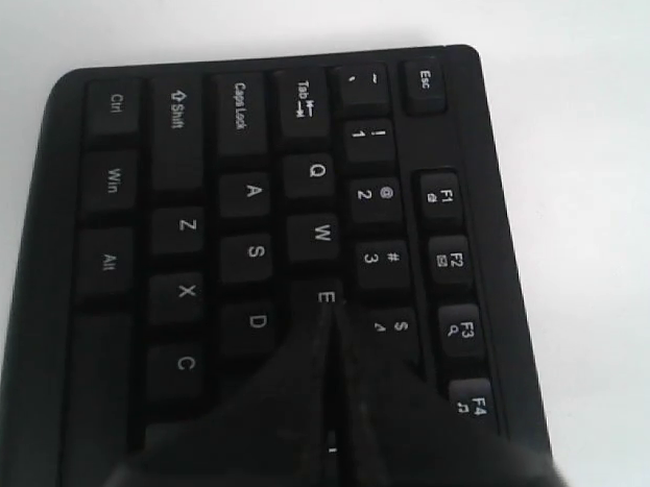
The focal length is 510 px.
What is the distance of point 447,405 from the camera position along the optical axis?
75 mm

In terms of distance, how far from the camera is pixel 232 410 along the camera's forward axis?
7.1 cm

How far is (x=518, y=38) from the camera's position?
185mm

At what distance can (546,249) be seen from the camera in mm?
167

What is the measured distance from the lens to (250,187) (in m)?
0.149

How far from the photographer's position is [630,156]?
0.175 m

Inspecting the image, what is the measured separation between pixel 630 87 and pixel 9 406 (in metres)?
0.219

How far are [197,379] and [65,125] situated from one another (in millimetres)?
89

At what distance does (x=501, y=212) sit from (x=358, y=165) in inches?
1.74

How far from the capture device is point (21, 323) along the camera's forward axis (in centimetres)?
14.4

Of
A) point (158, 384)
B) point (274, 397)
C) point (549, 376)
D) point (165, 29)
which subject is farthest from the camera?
point (165, 29)

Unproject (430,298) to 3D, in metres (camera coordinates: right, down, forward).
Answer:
(0.029, 0.015, 0.144)

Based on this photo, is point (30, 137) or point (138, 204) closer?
point (138, 204)

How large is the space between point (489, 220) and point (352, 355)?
78 millimetres

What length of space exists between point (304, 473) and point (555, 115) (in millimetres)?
164

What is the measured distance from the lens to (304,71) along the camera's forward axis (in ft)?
0.518

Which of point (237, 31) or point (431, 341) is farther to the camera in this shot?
point (237, 31)

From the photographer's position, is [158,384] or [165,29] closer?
[158,384]

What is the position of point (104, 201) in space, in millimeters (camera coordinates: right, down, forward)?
(-63, -12, 148)

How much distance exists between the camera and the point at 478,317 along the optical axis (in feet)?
0.462

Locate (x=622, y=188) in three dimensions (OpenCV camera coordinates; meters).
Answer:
(0.099, -0.018, 0.172)

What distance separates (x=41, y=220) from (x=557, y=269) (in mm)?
158

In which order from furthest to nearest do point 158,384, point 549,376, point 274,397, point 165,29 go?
point 165,29
point 549,376
point 158,384
point 274,397
